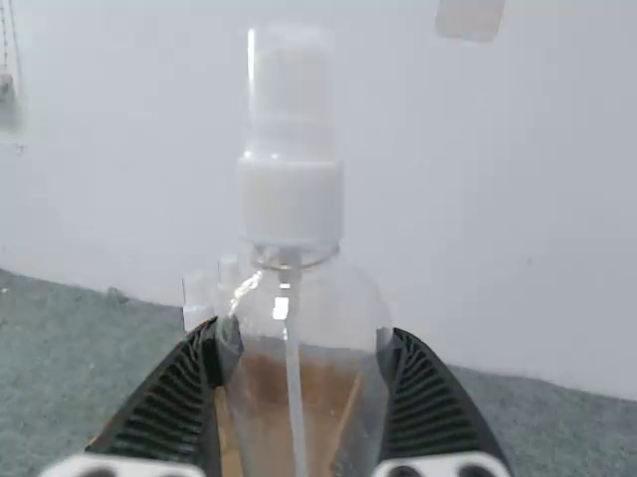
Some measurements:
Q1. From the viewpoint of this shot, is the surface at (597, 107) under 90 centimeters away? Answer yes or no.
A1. yes

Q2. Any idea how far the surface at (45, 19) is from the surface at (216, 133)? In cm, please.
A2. 26.6

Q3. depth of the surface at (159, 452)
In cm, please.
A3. 7.9

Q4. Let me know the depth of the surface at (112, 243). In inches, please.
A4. 24.8

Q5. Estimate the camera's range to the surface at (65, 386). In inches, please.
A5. 17.5

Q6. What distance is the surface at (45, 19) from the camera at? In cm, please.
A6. 56.0

